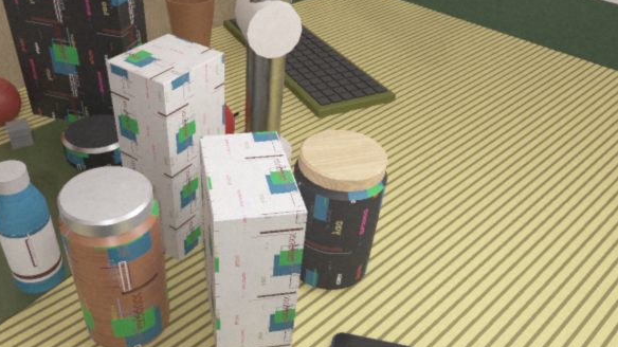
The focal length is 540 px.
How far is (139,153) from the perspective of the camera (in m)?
0.467

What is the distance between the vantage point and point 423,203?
2.075 ft

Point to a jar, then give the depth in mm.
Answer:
(115, 256), 364 mm

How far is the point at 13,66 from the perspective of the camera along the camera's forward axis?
1074 mm

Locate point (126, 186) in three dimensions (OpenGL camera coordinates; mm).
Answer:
(-133, -10, -380)

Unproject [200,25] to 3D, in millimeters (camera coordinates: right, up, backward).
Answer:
(-174, 235, -852)

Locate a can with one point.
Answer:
[92,143]

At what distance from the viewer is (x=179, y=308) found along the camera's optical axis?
0.476m

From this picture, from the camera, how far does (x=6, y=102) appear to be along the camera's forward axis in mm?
658

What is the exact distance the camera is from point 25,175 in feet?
1.364

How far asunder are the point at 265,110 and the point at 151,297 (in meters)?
0.253

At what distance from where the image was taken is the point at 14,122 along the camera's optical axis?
64.6 centimetres

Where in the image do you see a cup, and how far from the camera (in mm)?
(191,16), 835 mm

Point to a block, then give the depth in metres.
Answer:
(19, 133), 0.636 metres

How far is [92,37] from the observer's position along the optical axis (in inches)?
24.44

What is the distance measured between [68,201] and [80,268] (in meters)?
0.051
